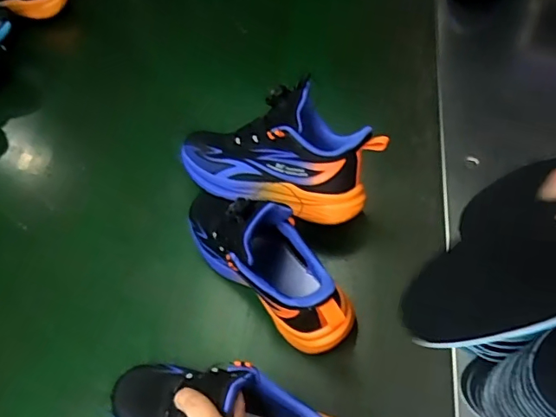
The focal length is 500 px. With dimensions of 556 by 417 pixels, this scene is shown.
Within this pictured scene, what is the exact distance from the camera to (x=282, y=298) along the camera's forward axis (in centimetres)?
47.2

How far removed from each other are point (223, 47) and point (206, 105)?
10.9cm

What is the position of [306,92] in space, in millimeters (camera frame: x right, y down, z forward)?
(32, -130, 550)

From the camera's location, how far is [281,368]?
55.4 centimetres

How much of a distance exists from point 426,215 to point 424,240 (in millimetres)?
33

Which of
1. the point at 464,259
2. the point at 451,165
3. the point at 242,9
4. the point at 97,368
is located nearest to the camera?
the point at 464,259

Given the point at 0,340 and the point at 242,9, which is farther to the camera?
the point at 242,9

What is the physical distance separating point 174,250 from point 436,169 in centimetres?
35.3

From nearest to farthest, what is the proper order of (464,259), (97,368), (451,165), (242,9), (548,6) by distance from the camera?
(464,259) → (97,368) → (451,165) → (242,9) → (548,6)

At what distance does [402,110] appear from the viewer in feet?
2.29

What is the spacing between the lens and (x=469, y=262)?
28.8 cm

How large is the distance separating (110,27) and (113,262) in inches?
24.25

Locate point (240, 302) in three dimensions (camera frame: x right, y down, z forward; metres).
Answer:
(-0.045, 0.114, 0.609)

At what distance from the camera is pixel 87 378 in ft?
1.80

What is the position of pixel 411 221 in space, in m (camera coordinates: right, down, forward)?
(0.168, 0.016, 0.616)

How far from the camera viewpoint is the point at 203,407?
0.36m

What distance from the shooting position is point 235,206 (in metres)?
0.48

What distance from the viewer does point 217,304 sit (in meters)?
0.61

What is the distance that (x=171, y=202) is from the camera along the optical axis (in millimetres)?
682

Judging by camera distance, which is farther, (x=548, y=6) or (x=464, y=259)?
(x=548, y=6)

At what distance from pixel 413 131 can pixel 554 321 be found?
500 millimetres

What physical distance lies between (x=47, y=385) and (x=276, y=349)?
0.25m

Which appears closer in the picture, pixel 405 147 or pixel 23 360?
pixel 23 360
